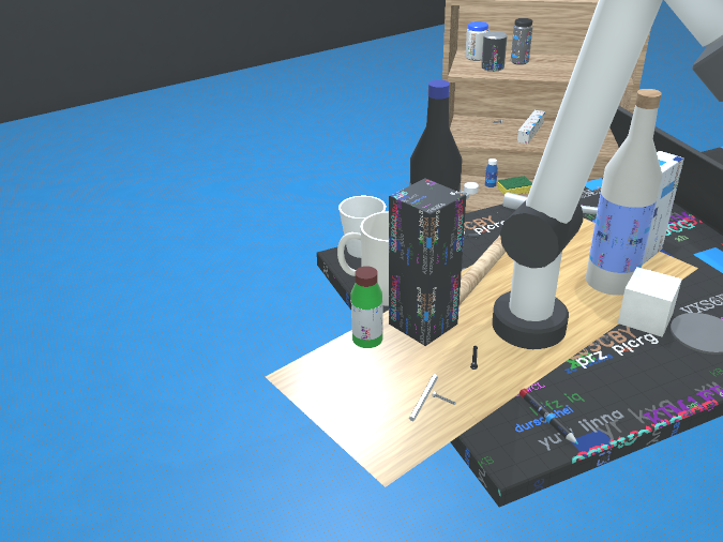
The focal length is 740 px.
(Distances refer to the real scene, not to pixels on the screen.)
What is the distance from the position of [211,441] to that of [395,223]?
0.994 meters

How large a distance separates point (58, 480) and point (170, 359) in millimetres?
445

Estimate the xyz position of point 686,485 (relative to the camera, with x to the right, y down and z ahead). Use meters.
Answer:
(0.699, 0.463, 1.620)

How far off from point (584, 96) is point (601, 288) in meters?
0.391

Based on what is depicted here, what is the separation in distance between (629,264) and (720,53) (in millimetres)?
450

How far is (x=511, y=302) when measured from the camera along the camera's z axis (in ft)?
3.365

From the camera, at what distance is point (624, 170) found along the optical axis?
1016 mm

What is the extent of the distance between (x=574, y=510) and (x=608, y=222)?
0.771 metres

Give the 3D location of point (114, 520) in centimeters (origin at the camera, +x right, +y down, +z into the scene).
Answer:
(-52.8, 53.1, 156.2)

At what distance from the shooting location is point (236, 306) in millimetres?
2183

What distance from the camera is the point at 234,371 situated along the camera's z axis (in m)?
1.948

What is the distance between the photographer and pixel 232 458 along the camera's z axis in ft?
5.571

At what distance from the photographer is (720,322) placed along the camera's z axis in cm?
105.2

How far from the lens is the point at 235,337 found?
206.3 centimetres

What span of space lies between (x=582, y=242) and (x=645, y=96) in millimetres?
325

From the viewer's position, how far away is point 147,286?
2.280m

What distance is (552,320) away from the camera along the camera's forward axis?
1012mm

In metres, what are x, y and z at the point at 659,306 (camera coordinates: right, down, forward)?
(0.403, 0.048, 1.013)
